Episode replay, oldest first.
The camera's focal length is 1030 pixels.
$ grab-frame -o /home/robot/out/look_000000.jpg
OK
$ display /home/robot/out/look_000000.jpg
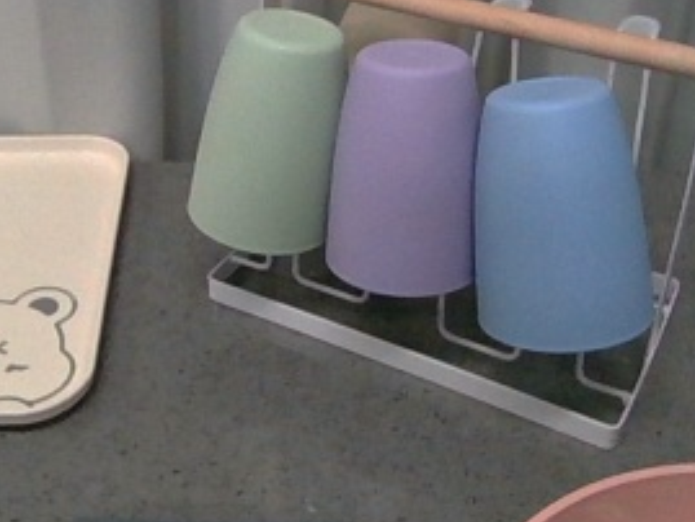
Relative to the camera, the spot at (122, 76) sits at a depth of 27 inches.
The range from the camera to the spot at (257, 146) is 19 inches.
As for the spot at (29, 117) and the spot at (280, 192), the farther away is the spot at (29, 117).
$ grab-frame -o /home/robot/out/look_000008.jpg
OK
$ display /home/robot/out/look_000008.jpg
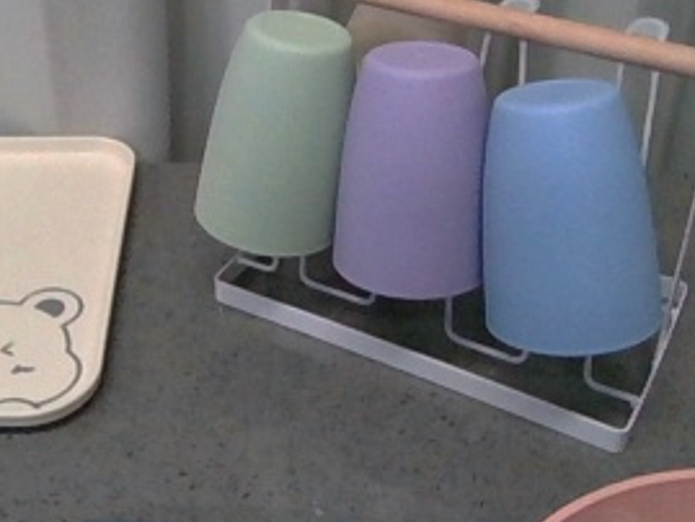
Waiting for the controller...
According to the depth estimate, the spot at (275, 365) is 21 inches from the camera.
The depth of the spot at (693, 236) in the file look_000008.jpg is 26 inches.
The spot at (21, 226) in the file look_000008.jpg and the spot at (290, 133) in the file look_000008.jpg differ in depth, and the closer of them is the spot at (290, 133) in the file look_000008.jpg.
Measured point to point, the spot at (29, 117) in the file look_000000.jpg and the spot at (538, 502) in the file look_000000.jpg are 17 inches apart.
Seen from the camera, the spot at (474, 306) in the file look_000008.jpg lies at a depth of 22 inches.
